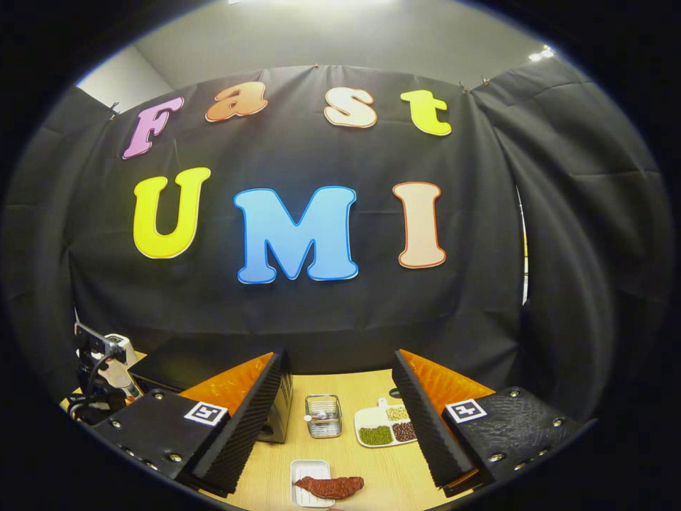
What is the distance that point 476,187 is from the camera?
0.63 m

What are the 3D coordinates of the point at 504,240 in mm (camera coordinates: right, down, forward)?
(552, -59, 614)

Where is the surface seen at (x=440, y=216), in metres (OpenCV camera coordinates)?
(0.307, -0.136, 0.641)

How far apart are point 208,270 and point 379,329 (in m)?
0.54

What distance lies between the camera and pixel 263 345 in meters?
0.60

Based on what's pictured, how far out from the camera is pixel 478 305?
63.3 cm

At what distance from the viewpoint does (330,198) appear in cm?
61.0

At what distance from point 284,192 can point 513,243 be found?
0.76 metres

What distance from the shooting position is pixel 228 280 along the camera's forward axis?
1.923 feet

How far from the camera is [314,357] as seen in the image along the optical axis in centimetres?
61.5

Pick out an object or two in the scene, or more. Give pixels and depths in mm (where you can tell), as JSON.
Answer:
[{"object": "tray", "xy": [311, 468]}, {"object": "wire basket", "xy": [323, 415]}, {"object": "dish", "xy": [385, 429], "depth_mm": 348}]

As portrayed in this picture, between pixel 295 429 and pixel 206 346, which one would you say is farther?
pixel 206 346

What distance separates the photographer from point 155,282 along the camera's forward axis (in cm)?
54.8

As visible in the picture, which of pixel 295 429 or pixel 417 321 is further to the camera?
pixel 417 321

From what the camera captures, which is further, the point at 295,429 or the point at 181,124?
the point at 181,124

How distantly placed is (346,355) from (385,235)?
0.42 metres

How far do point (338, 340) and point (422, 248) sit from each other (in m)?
0.39

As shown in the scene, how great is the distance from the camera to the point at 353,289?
62.3 cm
